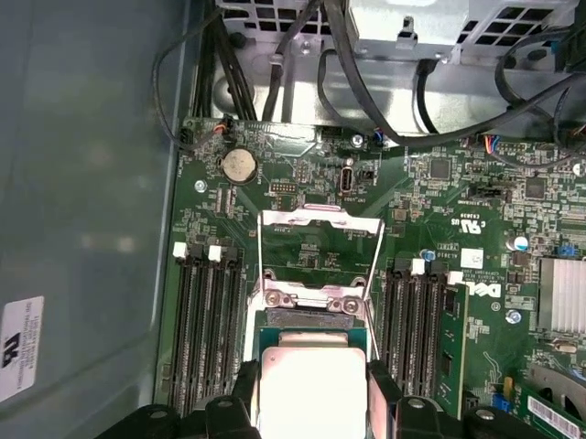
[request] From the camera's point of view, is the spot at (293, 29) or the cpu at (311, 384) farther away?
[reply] spot at (293, 29)
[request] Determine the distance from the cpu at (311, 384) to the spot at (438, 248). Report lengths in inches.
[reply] 5
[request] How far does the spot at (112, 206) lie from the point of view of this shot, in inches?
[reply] 6
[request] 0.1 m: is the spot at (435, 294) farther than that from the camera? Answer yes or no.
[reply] Yes.
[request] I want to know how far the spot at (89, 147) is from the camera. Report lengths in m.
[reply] 0.14
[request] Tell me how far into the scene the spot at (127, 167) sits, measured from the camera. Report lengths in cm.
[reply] 17
